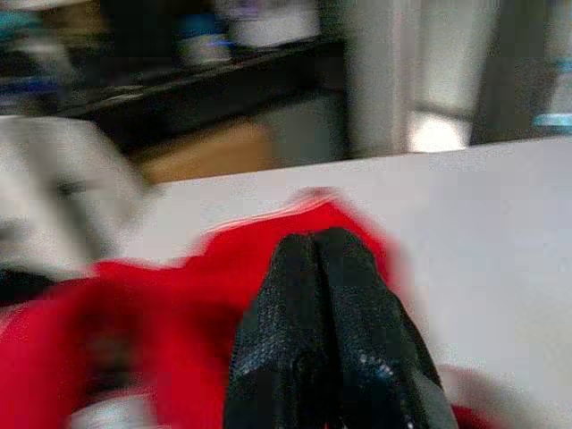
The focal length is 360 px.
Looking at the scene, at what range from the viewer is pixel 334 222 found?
0.322 metres

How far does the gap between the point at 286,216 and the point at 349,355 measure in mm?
276

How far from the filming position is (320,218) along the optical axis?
0.327 metres

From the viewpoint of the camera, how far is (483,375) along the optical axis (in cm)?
19.2

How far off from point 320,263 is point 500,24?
3.671 ft

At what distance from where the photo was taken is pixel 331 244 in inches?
3.28

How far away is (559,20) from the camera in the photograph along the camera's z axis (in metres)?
0.845

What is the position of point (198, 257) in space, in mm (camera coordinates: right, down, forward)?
(-76, 41, 308)

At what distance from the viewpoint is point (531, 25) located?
2.840 ft

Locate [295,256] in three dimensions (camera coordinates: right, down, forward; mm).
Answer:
(2, 10, 76)

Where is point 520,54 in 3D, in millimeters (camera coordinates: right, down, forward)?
(581, -387, 886)

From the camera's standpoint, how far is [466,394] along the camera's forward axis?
0.185 metres

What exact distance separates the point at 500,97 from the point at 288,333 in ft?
3.662

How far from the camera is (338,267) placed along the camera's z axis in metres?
0.074

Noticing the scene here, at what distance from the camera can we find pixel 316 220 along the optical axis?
0.327 meters

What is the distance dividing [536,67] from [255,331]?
1.079m
